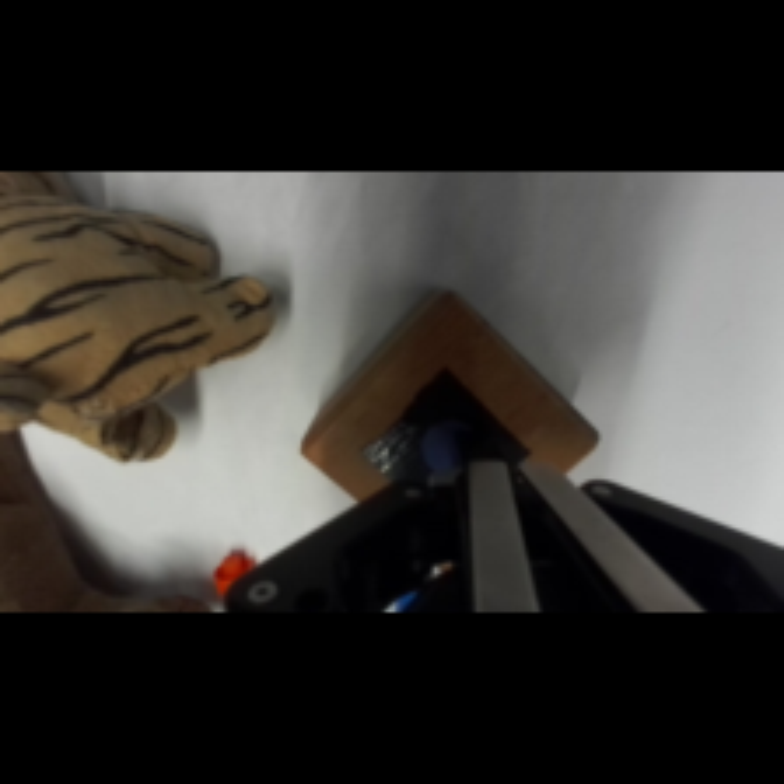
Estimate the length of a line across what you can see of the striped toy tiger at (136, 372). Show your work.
Real span ≈ 8.9 cm
Opposite edges: (136, 215), (136, 460)
Span in the image = 460 - 215 = 245 px
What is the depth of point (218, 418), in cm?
20.6
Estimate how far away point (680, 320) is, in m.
0.19
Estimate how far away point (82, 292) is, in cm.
12.6
